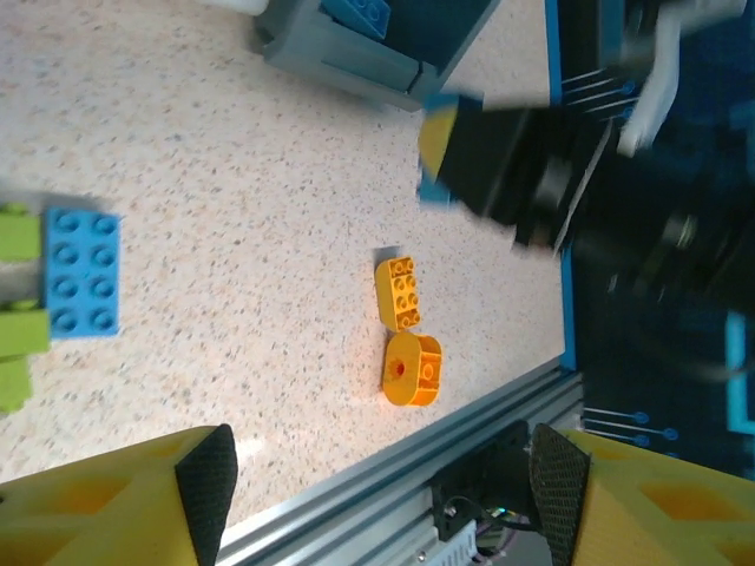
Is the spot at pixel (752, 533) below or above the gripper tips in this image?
Below.
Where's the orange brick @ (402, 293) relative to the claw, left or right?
Right.
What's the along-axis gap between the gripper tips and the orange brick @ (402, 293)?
0.288 meters.
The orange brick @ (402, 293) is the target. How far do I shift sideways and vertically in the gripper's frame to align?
Right by 0.016 meters and down by 0.119 meters.
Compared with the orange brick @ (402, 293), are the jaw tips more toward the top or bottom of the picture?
Bottom.
